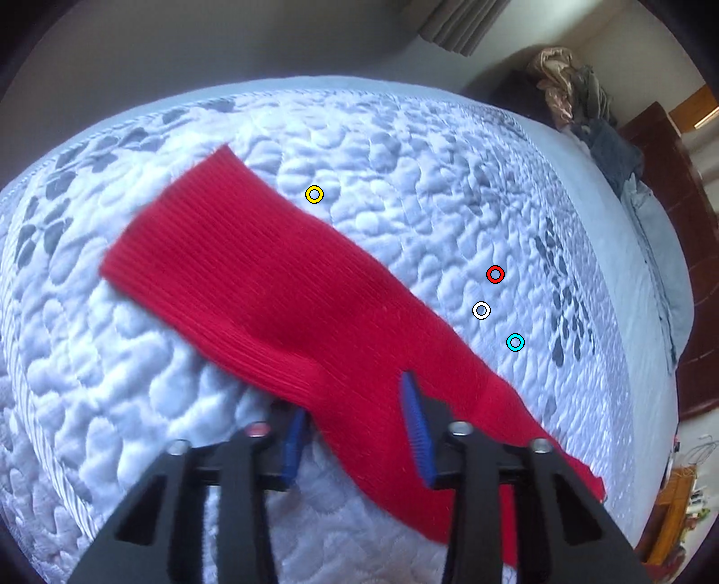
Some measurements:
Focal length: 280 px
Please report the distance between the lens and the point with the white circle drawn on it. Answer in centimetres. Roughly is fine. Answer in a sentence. The depth of the point with the white circle drawn on it is 18 centimetres.
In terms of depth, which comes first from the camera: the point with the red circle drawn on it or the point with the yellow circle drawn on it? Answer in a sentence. Comparing the point with the red circle drawn on it with the point with the yellow circle drawn on it, the nearer to the camera is the point with the yellow circle drawn on it.
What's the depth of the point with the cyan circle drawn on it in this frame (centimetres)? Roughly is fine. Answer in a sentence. The z-distance from the camera to the point with the cyan circle drawn on it is 19 centimetres.
